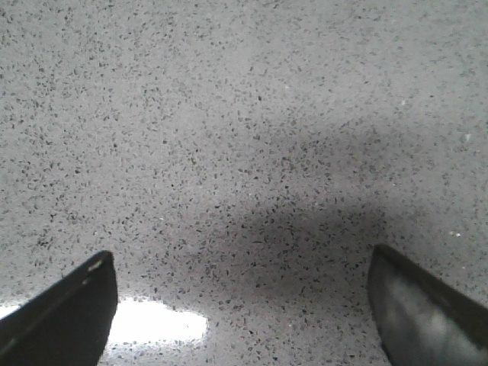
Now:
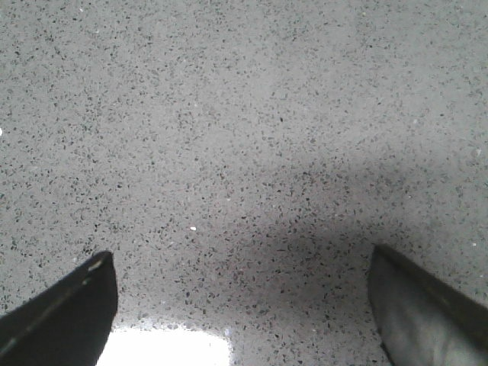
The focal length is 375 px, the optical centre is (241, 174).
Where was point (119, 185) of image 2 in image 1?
[77, 170]
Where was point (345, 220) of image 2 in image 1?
[325, 210]
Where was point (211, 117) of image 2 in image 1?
[182, 94]
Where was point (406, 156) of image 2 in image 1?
[392, 141]
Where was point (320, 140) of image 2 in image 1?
[301, 122]
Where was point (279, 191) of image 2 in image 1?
[256, 178]
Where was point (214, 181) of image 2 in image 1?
[185, 167]
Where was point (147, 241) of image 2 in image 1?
[110, 233]
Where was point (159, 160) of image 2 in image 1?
[123, 142]
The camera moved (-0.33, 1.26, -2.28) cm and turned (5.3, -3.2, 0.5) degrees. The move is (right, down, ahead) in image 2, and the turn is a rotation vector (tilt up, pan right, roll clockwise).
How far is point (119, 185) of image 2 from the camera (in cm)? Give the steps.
In image 1: (77, 170)
Lens distortion: small
Without the rotation = (77, 170) rotated by (-5.3, 3.2, -0.5) degrees = (101, 206)
Parallax in y = 206 - 185 = 21 px
Pixels from centre = 206 - 174 = 32 px
Depth = (focal length * move down - pixels from centre * move ahead) / parallax = (375 * 1.26 - 32 * (-2.28)) / 21 = (472.5 - (-72.96)) / 21 = 545.46 / 21 = 26.0 cm
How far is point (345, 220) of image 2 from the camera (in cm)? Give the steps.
In image 1: (325, 210)
Lens distortion: small
Without the rotation = (325, 210) rotated by (-5.3, 3.2, -0.5) degrees = (349, 245)
Parallax in y = 245 - 220 = 25 px
Pixels from centre = 245 - 174 = 71 px
Depth = (focal length * move down - pixels from centre * move ahead) / parallax = (375 * 1.26 - 71 * (-2.28)) / 25 = (472.5 - (-161.88)) / 25 = 634.38 / 25 = 25.4 cm
